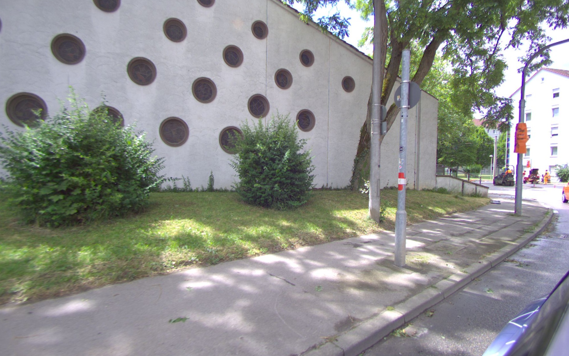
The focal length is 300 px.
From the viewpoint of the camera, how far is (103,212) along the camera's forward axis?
4992mm

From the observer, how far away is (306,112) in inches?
482

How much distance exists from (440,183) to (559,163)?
4389cm

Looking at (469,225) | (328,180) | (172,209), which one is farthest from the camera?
(328,180)

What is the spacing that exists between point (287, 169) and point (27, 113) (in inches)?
315

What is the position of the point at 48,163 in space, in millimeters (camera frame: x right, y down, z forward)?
(-3607, -215, 4478)

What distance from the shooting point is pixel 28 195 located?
14.9 ft

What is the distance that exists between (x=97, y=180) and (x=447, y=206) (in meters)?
10.6

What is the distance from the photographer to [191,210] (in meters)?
6.26

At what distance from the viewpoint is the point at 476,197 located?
1413cm

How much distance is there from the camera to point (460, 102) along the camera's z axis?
13.6m

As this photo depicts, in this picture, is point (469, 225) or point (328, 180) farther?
point (328, 180)

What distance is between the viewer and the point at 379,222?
739 cm

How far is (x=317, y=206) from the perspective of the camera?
778cm

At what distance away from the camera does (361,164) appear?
10353mm

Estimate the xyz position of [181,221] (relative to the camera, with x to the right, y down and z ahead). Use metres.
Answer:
(-1.89, 0.76, 5.45)

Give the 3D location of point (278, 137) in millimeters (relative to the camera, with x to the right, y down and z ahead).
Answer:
(-143, -980, 7525)

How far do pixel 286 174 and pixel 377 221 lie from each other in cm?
252

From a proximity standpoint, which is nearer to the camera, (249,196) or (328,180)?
(249,196)

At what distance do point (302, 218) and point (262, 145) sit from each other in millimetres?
1929

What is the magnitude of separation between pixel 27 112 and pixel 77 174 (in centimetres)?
616

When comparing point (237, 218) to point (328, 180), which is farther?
point (328, 180)

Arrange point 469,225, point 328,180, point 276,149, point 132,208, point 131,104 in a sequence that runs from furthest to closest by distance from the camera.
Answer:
point 328,180
point 131,104
point 469,225
point 276,149
point 132,208
